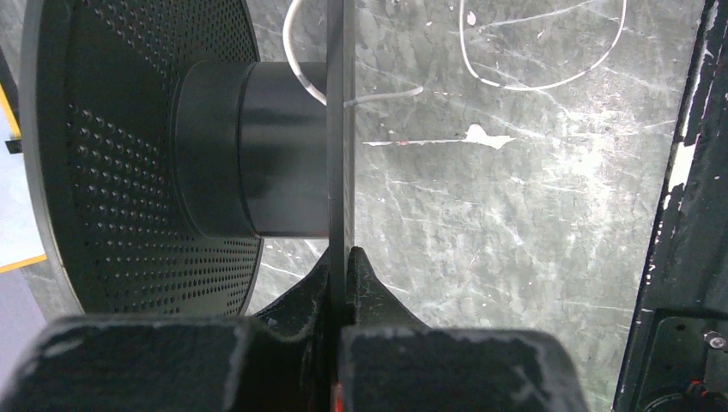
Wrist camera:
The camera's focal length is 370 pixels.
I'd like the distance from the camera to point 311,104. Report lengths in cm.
13.3 centimeters
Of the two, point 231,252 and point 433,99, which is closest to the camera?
point 231,252
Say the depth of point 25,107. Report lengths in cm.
7.6 centimeters
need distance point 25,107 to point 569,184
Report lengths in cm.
30.2 centimeters
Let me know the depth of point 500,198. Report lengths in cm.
29.4 centimeters
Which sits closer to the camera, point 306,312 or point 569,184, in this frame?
point 306,312
